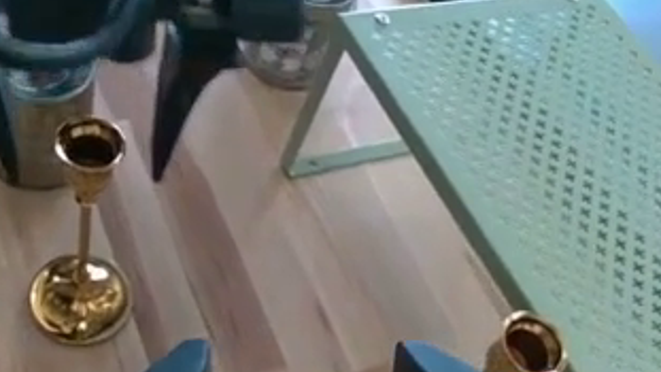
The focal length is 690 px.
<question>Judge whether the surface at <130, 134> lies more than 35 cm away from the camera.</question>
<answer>Yes.</answer>
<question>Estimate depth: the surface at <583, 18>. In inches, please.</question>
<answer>I'd estimate 21 in.</answer>
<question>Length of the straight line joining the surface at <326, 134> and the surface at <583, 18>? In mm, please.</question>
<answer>roughly 211 mm</answer>
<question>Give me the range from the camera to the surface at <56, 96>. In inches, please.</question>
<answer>Its depth is about 16 in.</answer>
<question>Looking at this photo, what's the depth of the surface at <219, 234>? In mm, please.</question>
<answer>Maybe 502 mm.</answer>
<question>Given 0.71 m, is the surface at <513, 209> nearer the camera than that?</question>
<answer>Yes.</answer>
